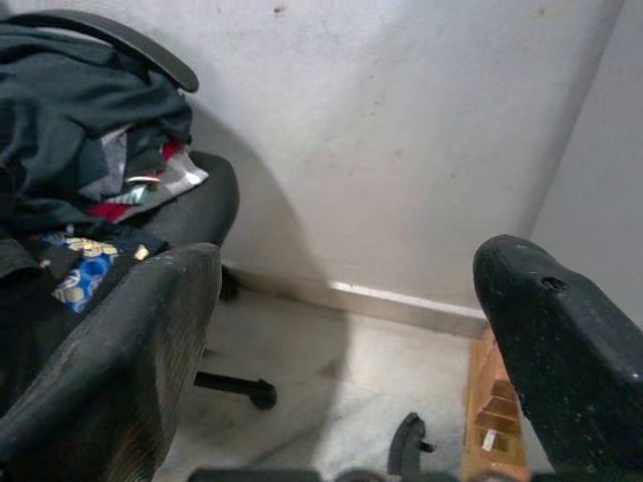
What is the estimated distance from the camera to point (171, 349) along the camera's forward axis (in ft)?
0.235

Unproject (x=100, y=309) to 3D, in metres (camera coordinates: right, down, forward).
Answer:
(-0.036, 0.011, 0.066)

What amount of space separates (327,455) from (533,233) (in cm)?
55.0

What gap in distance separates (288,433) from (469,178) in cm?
59.2

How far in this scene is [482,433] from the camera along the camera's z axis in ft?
2.507

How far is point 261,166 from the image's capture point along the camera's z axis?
2.525 ft

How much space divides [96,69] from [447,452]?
0.846 metres

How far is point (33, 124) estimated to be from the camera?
0.454 meters

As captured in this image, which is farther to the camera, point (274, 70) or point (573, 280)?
point (274, 70)

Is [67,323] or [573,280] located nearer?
[573,280]

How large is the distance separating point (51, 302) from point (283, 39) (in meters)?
0.459

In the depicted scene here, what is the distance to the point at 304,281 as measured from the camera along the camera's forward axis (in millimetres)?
959

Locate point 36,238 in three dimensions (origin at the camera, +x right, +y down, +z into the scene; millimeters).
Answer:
(-310, -5, 441)

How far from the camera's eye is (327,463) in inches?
30.58

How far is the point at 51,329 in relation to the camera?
0.395 meters

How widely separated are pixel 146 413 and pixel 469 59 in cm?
59.7

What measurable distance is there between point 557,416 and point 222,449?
33.91 inches

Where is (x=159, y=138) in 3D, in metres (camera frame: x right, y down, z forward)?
(-0.223, -0.142, 0.554)

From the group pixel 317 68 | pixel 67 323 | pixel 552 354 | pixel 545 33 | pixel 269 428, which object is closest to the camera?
pixel 552 354

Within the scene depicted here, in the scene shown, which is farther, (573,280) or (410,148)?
(410,148)

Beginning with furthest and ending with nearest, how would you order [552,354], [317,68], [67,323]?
[317,68]
[67,323]
[552,354]

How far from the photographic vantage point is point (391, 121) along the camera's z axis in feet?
2.097

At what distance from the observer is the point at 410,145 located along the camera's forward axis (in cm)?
65.7
